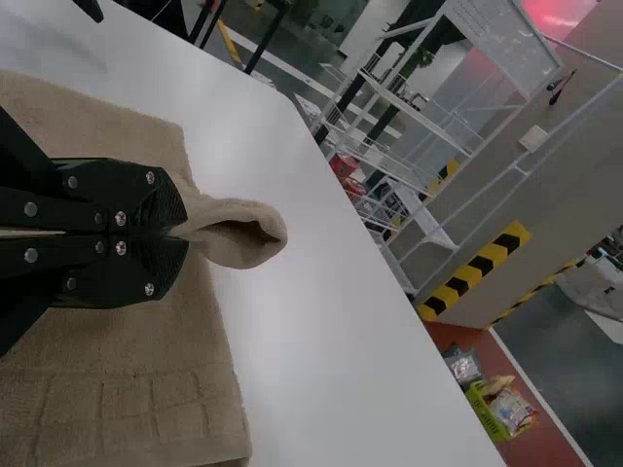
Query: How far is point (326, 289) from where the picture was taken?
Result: 479 mm
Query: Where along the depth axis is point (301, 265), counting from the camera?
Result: 489 mm
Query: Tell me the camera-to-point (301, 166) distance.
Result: 736 mm
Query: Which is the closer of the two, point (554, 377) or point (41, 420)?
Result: point (41, 420)
